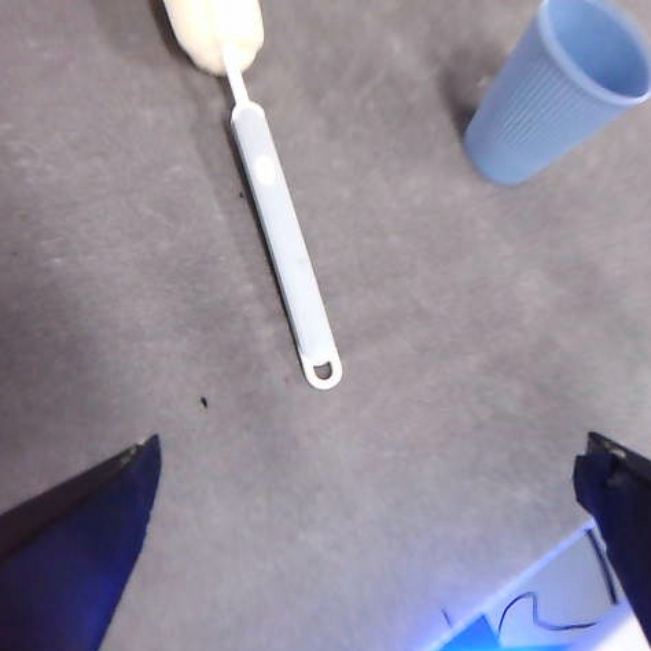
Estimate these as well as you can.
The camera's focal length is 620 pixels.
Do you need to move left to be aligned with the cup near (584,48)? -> No.
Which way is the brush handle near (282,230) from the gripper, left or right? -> Left.
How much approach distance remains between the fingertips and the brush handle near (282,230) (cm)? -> 22 cm.
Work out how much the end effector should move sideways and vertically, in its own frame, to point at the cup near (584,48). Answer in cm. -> Right by 13 cm, up by 10 cm.
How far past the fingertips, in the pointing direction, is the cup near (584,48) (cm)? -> 32 cm.
